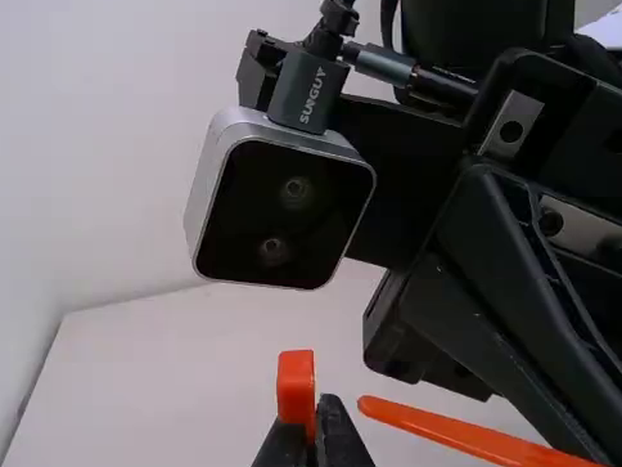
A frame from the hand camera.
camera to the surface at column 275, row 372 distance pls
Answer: 70.0 centimeters
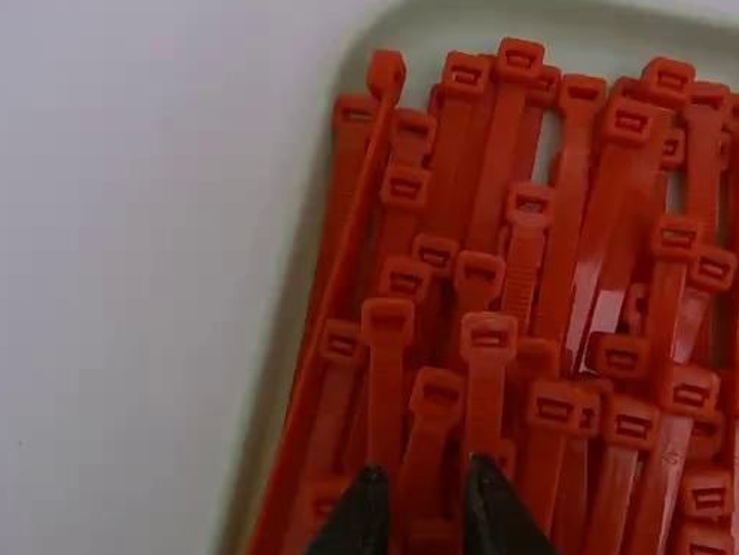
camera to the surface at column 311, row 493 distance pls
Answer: 10.8 centimeters
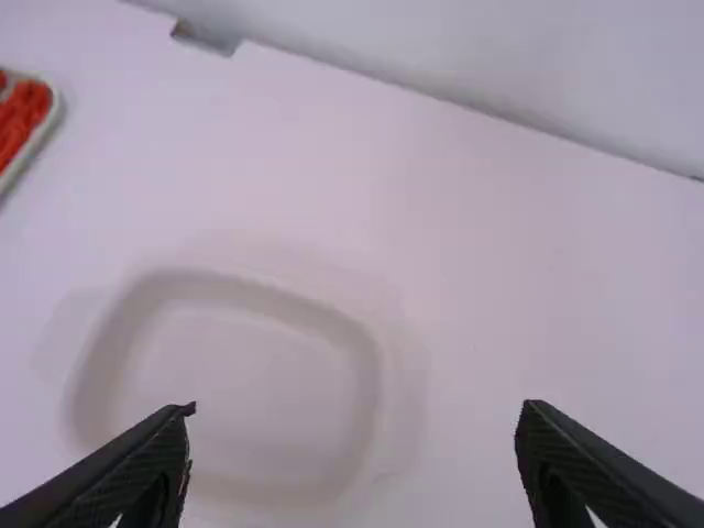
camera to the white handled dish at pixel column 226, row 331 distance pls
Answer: 31.7 centimeters
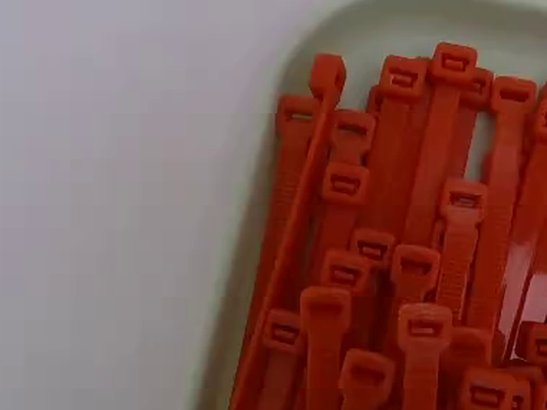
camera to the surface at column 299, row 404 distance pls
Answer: 10.7 centimeters
